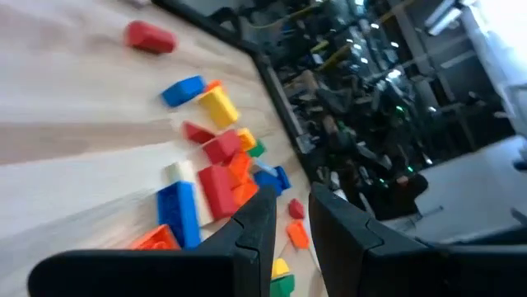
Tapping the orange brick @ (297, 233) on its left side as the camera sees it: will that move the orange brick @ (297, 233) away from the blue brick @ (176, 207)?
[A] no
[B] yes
[B]
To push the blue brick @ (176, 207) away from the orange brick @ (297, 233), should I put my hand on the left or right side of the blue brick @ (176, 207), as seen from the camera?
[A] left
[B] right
[B]
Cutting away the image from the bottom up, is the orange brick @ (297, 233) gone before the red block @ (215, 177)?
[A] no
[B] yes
[B]
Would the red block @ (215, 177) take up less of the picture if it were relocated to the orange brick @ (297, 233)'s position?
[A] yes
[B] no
[A]
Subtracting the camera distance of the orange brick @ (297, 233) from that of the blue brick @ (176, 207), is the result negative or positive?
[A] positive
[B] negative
[B]
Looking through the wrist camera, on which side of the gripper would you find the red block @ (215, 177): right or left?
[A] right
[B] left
[B]
